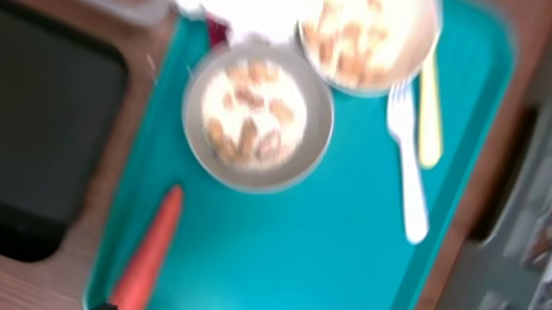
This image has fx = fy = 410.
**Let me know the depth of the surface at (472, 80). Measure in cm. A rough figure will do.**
The depth is 41 centimeters.

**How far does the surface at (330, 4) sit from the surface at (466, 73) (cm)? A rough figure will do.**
Around 15 centimeters.

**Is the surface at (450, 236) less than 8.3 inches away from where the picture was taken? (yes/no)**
No

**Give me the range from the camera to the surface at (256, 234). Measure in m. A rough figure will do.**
It's roughly 0.39 meters from the lens.

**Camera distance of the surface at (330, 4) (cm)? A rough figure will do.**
36 centimeters from the camera.

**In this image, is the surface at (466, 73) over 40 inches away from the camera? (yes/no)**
No

